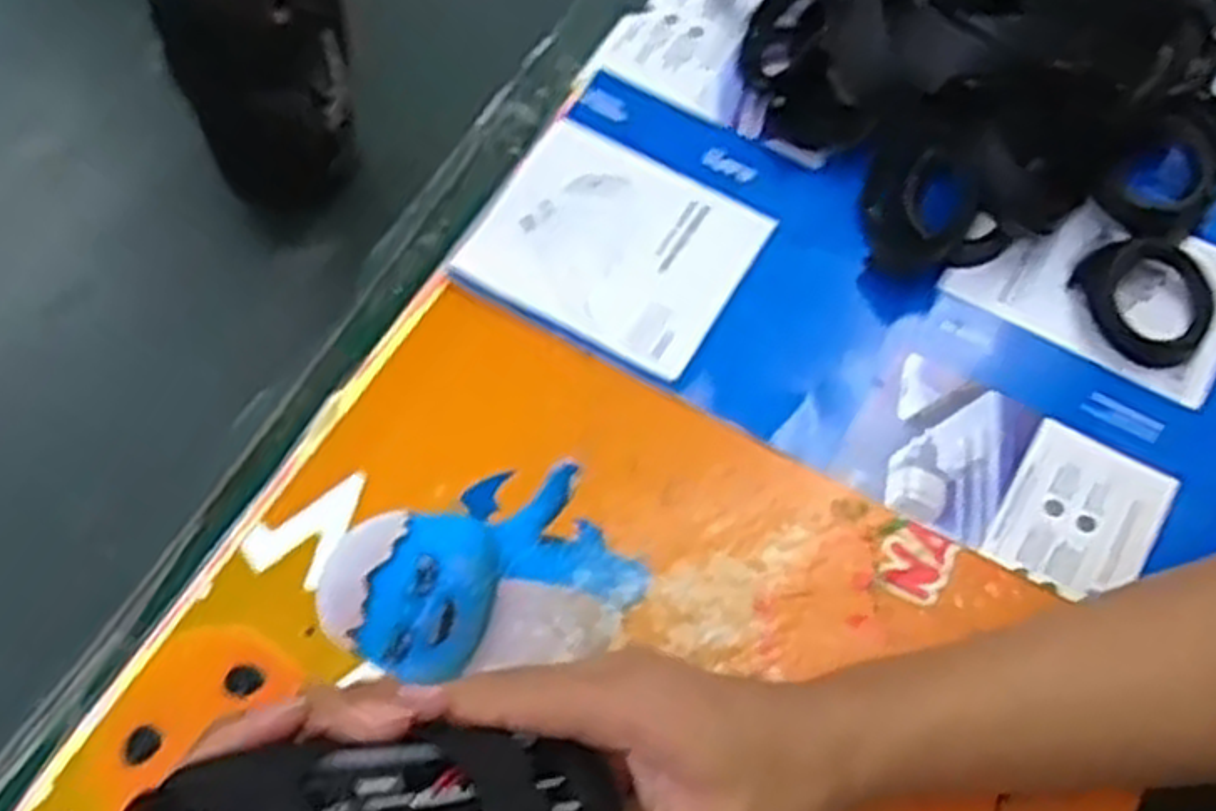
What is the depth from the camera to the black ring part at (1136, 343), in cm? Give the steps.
Edge pixels: (1071, 290), (1214, 290)
Physical span parallel to the image plane ≈ 6.5 cm
Span in the image = 1214 - 1071 = 143 px
Focal length ≈ 1200 px
Depth = focal length * physical span / span in the image = 1200 * 6.5 / 143 = 54.5 cm
